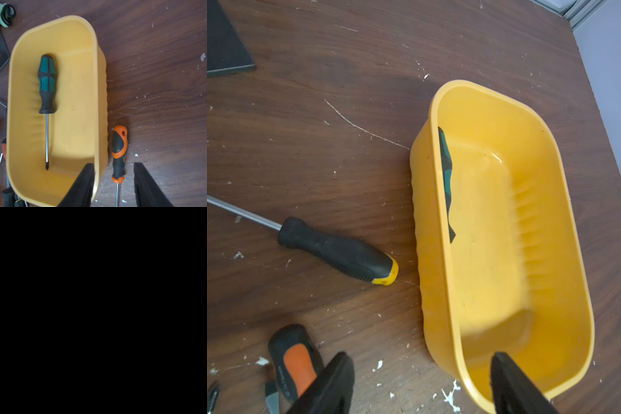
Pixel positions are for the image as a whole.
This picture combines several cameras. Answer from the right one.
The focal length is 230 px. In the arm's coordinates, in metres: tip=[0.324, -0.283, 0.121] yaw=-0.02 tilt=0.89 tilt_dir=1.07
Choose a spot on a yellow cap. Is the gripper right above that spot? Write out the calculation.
Yellow cap: pixel (386, 275)
Going straight down, the gripper lands at: (354, 329)
Error right in the picture ≈ 0.015 m
Error up in the picture ≈ 0.036 m
Picture right, in the arm's axes = (cos(yaw), sin(yaw)) = (cos(-0.02), sin(-0.02)) = (1.000, -0.020)
Picture up, in the arm's axes = (-sin(yaw), cos(yaw)) = (0.020, 1.000)
Move = error right × picture right + error up × picture up = 0.015 × (1.000, -0.020) + 0.036 × (0.020, 1.000) = (0.016, 0.036) m
Target = tip + move = (0.324, -0.283) + (0.016, 0.036) = (0.340, -0.247) m
Length of the move = √(0.016² + 0.036²) = 0.039 m
Lined up (within 0.02 m)? 0.039 ≥ 0.02, so no
